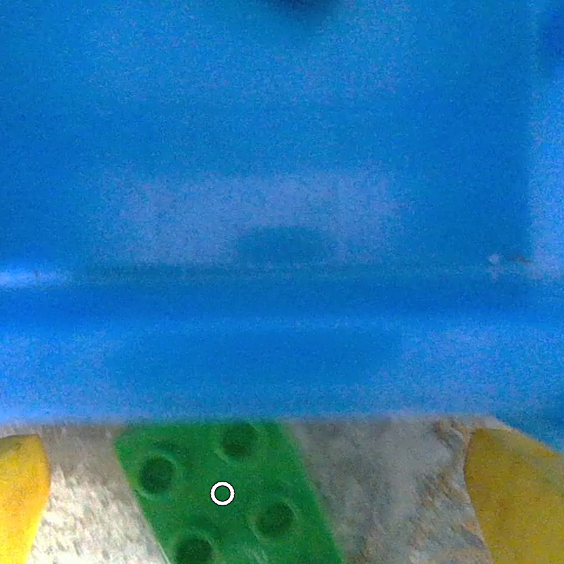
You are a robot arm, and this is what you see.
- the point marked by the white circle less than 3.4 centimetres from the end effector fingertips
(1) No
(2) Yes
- 2
